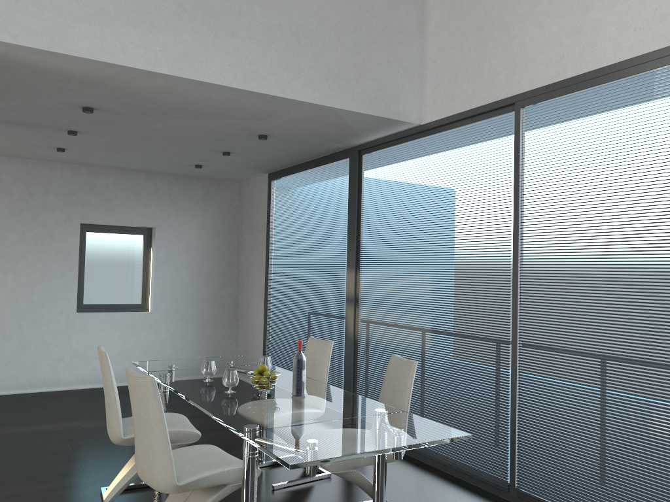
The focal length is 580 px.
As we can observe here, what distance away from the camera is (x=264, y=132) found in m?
5.15

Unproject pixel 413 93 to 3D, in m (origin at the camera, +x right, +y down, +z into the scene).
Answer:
(0.64, -1.28, 4.71)

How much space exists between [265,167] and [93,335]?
2940mm

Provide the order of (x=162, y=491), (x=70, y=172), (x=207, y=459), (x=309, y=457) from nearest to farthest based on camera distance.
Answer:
(x=309, y=457)
(x=162, y=491)
(x=207, y=459)
(x=70, y=172)

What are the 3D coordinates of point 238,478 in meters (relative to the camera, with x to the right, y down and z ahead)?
(-0.49, 1.15, 2.92)

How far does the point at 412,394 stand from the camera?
4.70 meters

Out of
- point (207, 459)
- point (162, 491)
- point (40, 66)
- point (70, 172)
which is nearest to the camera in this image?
point (162, 491)

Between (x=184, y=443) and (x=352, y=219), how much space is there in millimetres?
2729

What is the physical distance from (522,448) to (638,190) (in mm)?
1760

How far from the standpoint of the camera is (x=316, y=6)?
14.0ft

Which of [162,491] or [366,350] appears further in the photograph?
[366,350]

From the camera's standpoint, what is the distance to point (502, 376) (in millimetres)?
3909

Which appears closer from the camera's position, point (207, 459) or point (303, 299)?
point (207, 459)

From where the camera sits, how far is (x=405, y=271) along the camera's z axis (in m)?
4.84

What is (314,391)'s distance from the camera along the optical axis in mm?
3567

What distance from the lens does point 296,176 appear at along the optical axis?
6.69 m

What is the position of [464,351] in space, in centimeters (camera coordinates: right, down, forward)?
(94, 73, 421)

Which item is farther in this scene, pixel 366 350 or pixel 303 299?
pixel 303 299

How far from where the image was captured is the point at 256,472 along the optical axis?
272 cm

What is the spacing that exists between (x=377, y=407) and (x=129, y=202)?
5215mm

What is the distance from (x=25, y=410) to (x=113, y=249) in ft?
7.47

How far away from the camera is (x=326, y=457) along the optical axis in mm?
2287

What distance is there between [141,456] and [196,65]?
7.90ft
